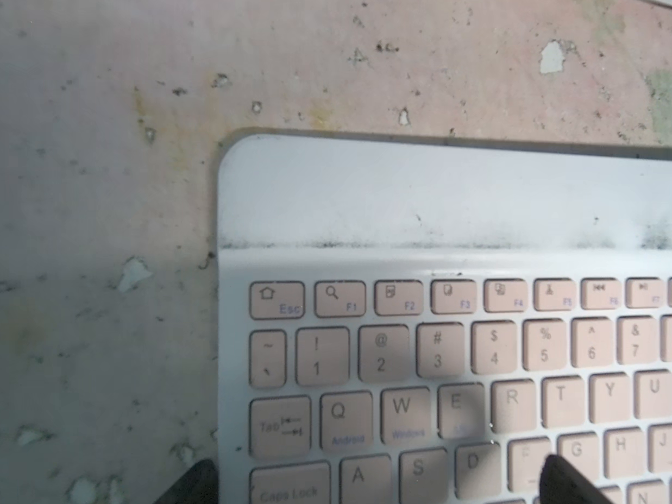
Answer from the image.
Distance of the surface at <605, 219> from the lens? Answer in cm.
10.6 centimetres
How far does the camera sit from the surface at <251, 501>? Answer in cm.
9.1 centimetres
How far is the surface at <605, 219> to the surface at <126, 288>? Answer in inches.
5.4 inches
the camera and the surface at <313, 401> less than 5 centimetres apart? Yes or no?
no
